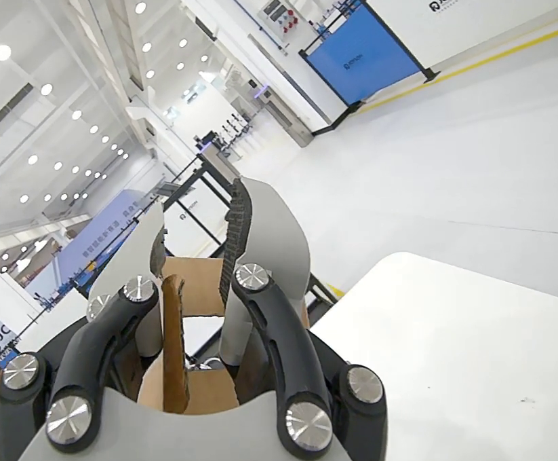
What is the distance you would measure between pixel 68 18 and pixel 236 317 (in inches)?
203.16

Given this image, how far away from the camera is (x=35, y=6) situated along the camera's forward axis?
302.0cm

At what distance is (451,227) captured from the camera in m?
1.82

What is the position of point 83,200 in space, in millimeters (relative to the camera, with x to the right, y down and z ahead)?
(-3786, -526, 5622)

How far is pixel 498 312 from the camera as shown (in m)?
0.51

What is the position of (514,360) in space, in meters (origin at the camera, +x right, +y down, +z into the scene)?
(0.277, 0.155, 0.451)

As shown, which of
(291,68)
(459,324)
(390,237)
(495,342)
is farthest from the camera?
(291,68)

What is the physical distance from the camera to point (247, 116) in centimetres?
563.9

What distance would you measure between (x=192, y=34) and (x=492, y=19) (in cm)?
451.8

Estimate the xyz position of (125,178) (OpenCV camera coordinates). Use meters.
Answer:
(-2.911, -0.930, 5.631)

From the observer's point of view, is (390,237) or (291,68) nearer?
(390,237)

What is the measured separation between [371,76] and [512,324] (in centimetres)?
393.8

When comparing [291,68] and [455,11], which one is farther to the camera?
[291,68]

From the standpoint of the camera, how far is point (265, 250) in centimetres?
10.6

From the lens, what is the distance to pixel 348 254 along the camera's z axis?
2315 millimetres

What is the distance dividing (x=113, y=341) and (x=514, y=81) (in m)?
2.96

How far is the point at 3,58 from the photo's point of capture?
305.8 cm

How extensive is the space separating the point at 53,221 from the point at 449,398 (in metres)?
6.75

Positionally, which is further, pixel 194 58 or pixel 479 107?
pixel 194 58

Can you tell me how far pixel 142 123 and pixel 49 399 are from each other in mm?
6466

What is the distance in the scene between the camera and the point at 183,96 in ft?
18.55

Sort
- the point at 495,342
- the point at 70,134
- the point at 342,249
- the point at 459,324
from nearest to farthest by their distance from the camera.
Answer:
the point at 495,342 → the point at 459,324 → the point at 342,249 → the point at 70,134

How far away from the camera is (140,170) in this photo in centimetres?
563.3
